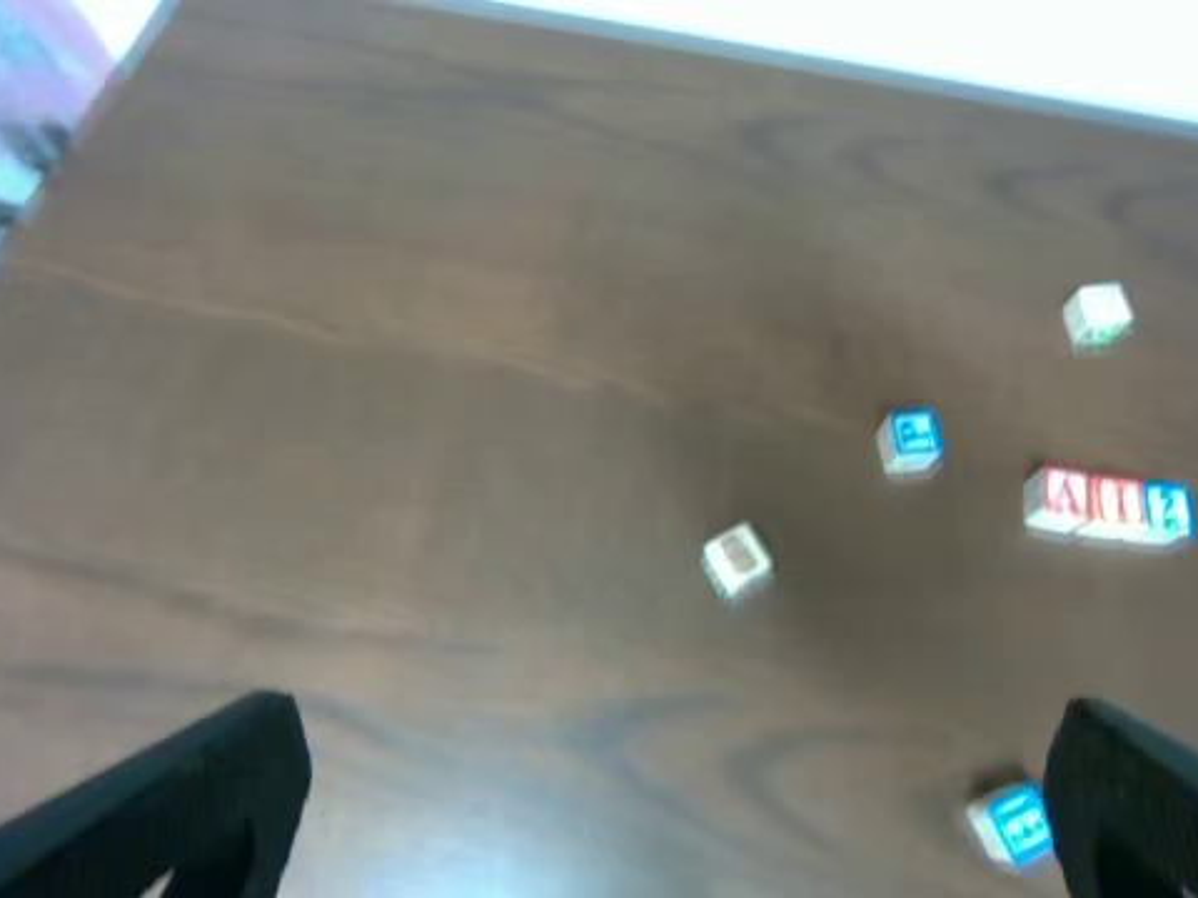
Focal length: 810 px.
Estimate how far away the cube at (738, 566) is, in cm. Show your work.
Real span ≈ 3.8 cm
Edges: (720, 534), (752, 590)
Span in pixels = √((752 − 720)² + (590 − 534)²) = 64 px
Distance = focal length × real span ÷ span in pixels = 810 × 3.8 ÷ 64 = 48.1 cm
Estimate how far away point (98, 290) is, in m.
0.571
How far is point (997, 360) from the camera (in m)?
0.572
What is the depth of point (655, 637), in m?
0.490
